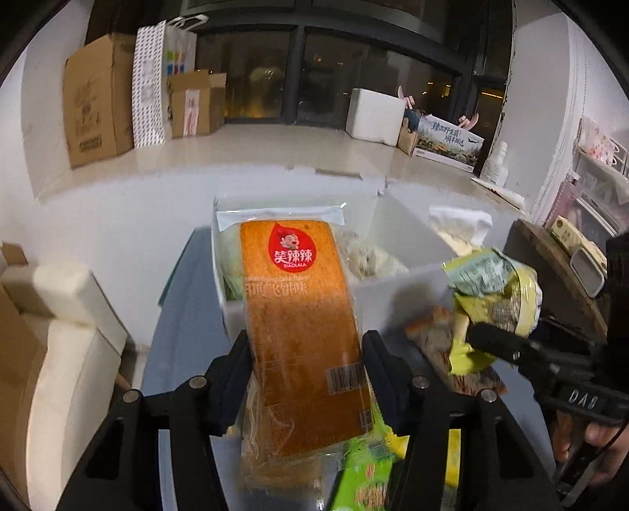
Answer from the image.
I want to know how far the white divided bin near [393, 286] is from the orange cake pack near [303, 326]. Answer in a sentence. The distance of the white divided bin near [393, 286] from the orange cake pack near [303, 326] is about 14.9 cm.
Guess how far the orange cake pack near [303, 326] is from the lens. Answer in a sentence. The orange cake pack near [303, 326] has a depth from the camera of 11.2 cm.
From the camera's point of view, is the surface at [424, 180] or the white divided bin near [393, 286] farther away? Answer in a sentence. Comparing the surface at [424, 180] and the white divided bin near [393, 286], the more distant object is the surface at [424, 180].
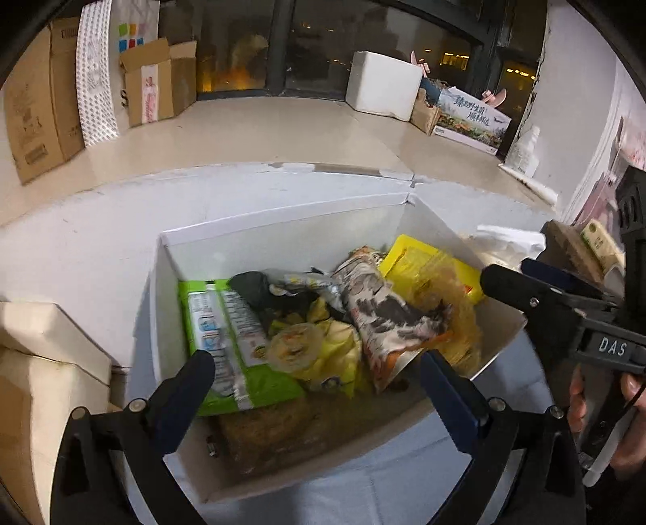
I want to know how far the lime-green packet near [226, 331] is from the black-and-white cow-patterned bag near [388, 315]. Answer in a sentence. The distance of the lime-green packet near [226, 331] from the black-and-white cow-patterned bag near [388, 315] is about 13.2 cm.
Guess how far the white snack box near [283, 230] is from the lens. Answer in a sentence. The white snack box near [283, 230] has a depth from the camera of 24.1 cm.
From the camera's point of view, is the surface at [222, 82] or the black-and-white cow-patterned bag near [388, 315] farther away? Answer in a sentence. Comparing the surface at [222, 82] and the black-and-white cow-patterned bag near [388, 315], the more distant object is the surface at [222, 82].
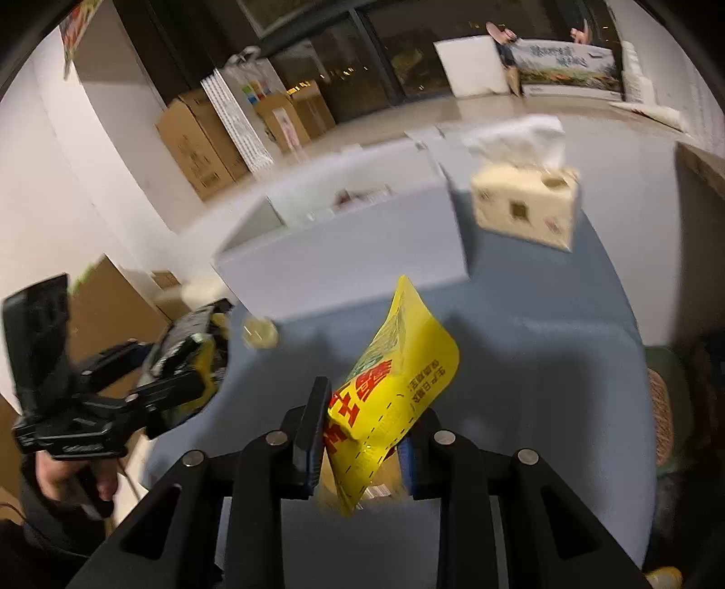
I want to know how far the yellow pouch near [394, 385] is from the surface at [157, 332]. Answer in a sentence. The distance of the yellow pouch near [394, 385] from the surface at [157, 332] is about 101.1 cm.
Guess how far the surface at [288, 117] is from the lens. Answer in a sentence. The surface at [288, 117] has a depth from the camera of 69.3 cm.
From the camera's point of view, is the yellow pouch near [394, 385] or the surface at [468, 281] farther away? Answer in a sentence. Comparing the yellow pouch near [394, 385] and the surface at [468, 281], the more distant object is the surface at [468, 281].
